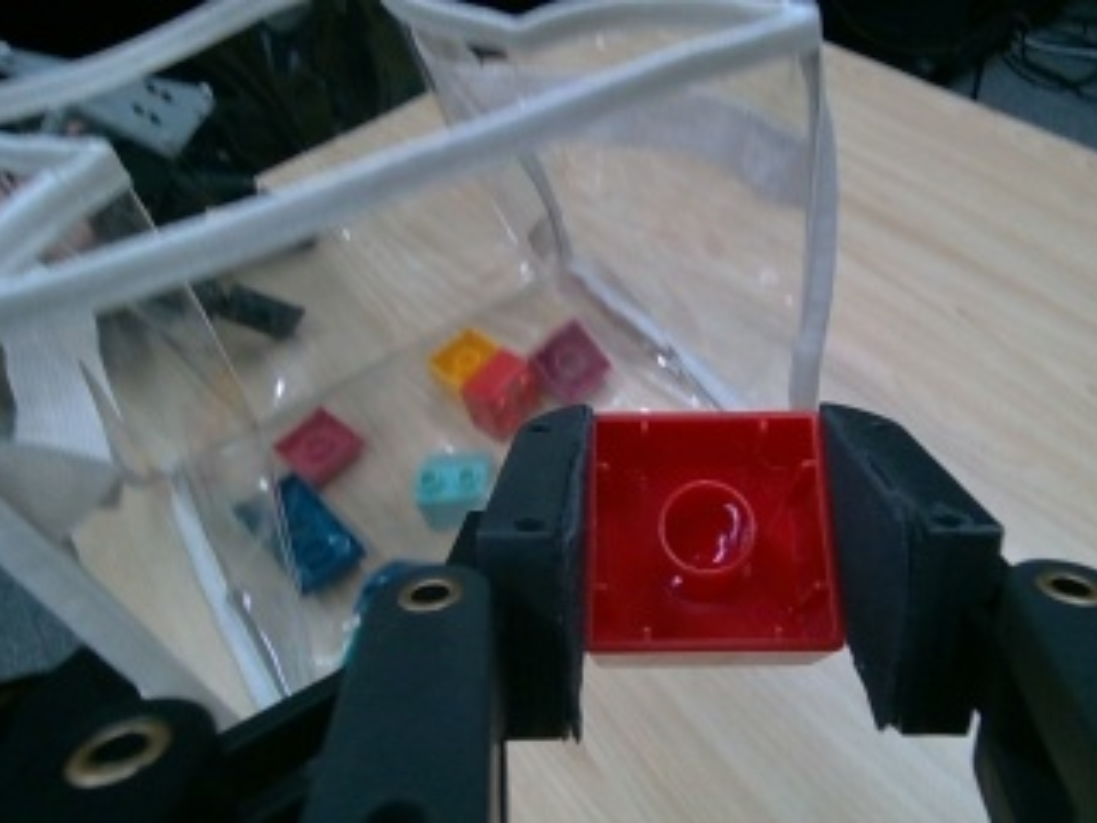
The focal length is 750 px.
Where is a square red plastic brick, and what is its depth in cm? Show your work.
Position in the image: (320, 447)
Edges: (295, 470), (344, 422)
Span in the image = √((344 - 295)² + (470 - 422)²) = 69 px
True span ≈ 3.3 cm
Depth = focal length × true span / span in the image = 750 × 3.3 / 69 = 35.9 cm
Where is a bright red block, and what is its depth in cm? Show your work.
Position in the image: (502, 389)
Edges: (474, 423), (530, 367)
Span in the image = √((530 - 474)² + (423 - 367)²) = 79 px
True span ≈ 3.9 cm
Depth = focal length × true span / span in the image = 750 × 3.9 / 79 = 37.0 cm
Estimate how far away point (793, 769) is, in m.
0.272
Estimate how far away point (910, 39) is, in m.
1.626
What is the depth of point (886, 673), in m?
0.079
